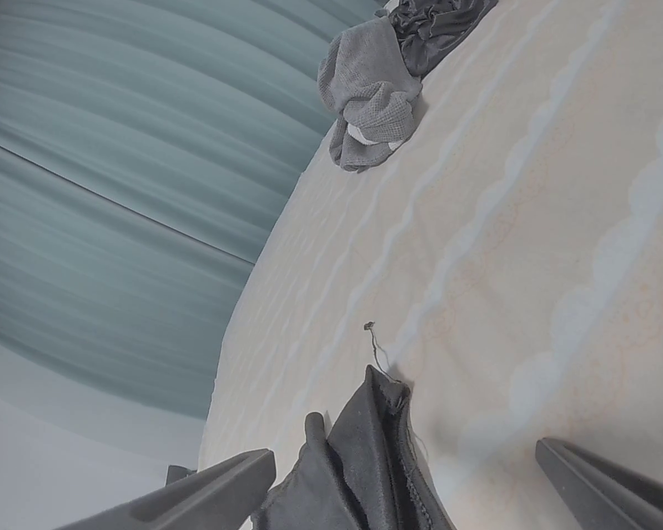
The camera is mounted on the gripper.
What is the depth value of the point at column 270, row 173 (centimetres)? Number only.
148.7

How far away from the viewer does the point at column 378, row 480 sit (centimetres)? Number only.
10.9

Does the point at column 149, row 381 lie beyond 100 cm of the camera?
yep

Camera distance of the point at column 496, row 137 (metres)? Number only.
0.155

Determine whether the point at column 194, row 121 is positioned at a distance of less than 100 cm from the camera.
nope

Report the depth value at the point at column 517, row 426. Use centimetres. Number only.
7.5

